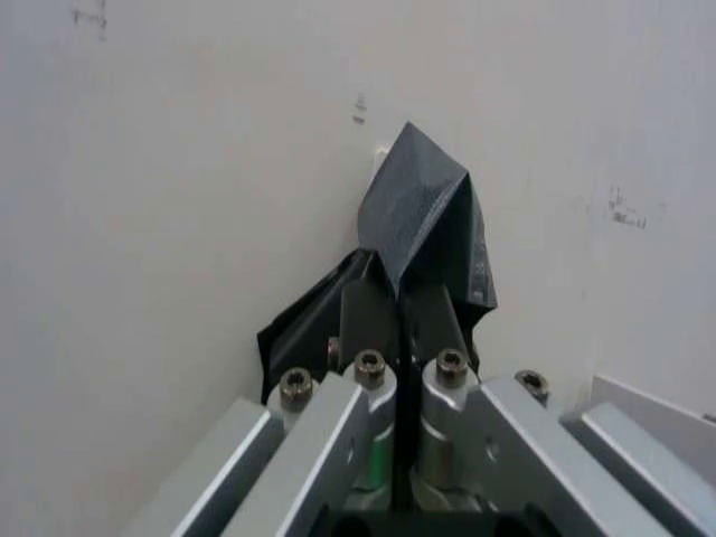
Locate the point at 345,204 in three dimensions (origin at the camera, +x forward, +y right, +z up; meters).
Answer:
(0.452, -0.014, 0.064)

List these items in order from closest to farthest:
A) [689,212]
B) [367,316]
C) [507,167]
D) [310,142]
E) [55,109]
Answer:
[367,316], [55,109], [310,142], [507,167], [689,212]

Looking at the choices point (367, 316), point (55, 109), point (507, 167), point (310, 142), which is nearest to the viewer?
point (367, 316)

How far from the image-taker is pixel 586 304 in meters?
0.67

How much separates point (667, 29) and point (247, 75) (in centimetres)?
80.6

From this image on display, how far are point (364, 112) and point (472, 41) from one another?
0.633 feet

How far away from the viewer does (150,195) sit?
1.174 ft

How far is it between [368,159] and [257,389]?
251mm

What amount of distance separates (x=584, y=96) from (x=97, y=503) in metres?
0.82

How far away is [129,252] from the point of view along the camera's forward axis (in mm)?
354

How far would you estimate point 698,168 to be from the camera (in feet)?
2.58

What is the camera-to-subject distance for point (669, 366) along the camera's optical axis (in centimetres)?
81.7

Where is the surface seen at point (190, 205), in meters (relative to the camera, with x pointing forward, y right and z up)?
(0.374, -0.173, 0.053)

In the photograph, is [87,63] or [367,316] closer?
[367,316]

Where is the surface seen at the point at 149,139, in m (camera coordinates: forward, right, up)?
(0.353, -0.205, 0.099)

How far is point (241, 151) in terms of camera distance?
0.39 meters

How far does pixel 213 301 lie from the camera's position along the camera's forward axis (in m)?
0.39

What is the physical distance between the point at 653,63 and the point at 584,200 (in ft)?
0.86

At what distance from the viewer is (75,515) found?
35.2 centimetres

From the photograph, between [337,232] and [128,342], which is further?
[337,232]

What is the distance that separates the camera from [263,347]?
16.31 inches

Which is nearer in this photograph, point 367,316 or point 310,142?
point 367,316

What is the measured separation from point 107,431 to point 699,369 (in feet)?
3.96
